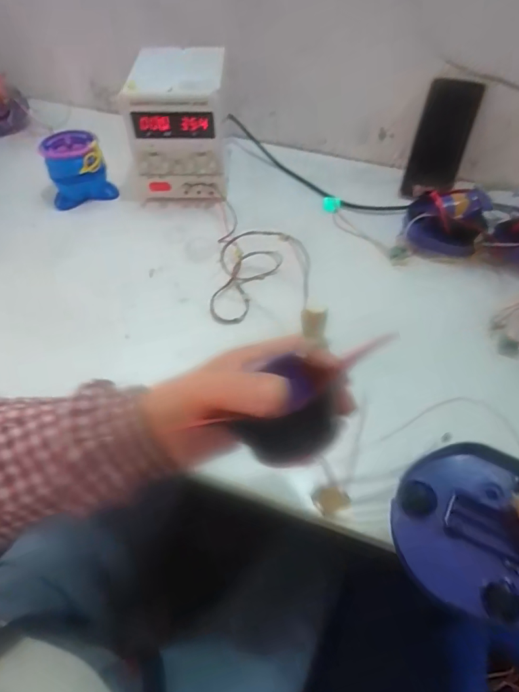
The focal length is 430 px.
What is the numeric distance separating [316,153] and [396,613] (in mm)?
720

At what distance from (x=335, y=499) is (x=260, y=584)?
0.409 metres

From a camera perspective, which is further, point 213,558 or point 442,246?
point 213,558

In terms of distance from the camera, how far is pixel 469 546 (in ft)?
0.934

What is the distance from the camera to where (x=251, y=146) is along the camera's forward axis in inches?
28.93

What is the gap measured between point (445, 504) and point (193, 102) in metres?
0.536

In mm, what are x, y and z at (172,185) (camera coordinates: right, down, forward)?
(-129, -239, 636)

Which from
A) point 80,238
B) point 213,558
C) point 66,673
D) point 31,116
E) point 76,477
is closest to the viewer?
point 76,477

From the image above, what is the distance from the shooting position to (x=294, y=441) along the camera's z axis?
26.4 cm

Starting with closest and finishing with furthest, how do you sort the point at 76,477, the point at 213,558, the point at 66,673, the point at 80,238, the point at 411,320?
the point at 76,477, the point at 66,673, the point at 411,320, the point at 80,238, the point at 213,558

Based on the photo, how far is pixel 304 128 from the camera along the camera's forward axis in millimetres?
721

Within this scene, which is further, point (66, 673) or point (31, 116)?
point (31, 116)

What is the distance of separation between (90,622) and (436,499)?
15.74 inches

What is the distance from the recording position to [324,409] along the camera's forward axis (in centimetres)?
25.9

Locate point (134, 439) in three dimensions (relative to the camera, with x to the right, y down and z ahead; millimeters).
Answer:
(-77, 58, 265)

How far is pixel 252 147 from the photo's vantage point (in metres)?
0.735

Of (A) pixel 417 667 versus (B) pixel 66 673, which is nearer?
(B) pixel 66 673

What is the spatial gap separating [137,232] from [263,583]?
0.560 m

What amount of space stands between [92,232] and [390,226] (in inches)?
16.74

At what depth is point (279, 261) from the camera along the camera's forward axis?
0.558m

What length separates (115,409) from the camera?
26.9cm

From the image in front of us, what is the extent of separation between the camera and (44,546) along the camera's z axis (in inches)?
19.51

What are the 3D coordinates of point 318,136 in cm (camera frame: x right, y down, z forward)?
(10.0, -35.6, 72.7)
